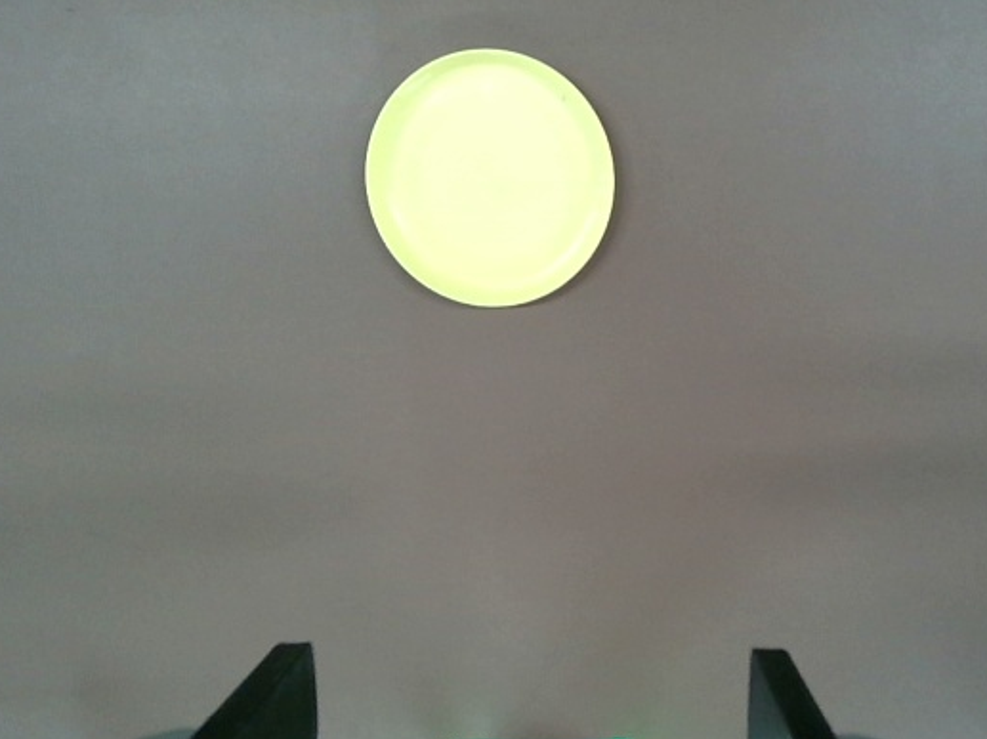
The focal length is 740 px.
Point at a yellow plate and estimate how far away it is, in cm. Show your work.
Pixel: (489, 170)
Edge pixels: (399, 87), (580, 268)
Size in the image = √((580 − 399)² + (268 − 87)²) = 256 px
Real size ≈ 18.5 cm
Depth = focal length × real size ÷ size in the image = 740 × 18.5 ÷ 256 = 53.5 cm
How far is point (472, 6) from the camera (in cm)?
52.9
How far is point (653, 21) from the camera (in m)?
0.531
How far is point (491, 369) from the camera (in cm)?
60.7
